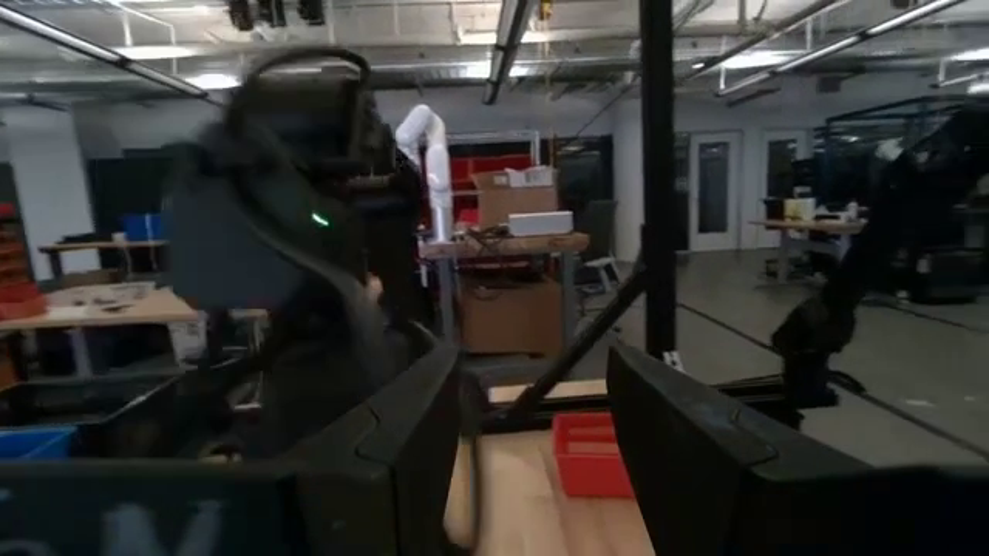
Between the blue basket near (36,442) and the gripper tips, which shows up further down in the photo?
The blue basket near (36,442)
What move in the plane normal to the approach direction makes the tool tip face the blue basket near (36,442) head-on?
Left 12 in, down 6 in
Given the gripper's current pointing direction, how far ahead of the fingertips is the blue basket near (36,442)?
Around 7 in
